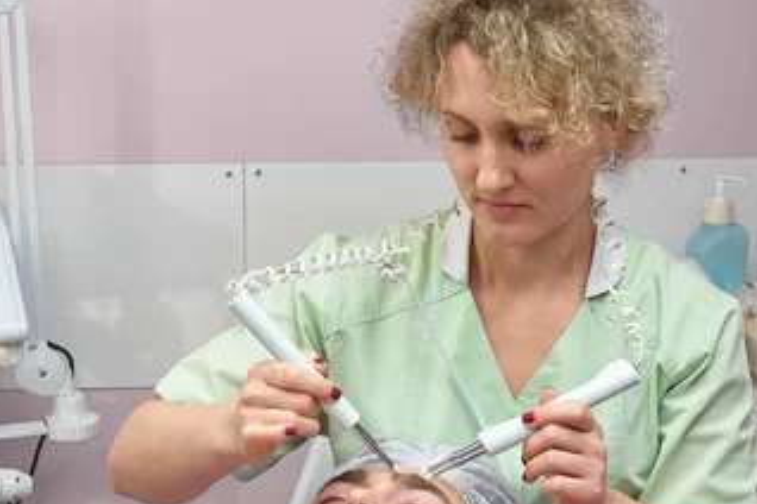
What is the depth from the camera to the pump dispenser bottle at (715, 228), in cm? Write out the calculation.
Edges: (728, 174), (726, 292)
Real size across the line of sight ≈ 15.5 cm
Size in pixels = √((728 - 726)² + (292 - 174)²) = 118 px
Focal length ≈ 1860 px
Distance from the camera = focal length · real size / size in pixels = 1860 · 15.5 / 118 = 244.3 cm
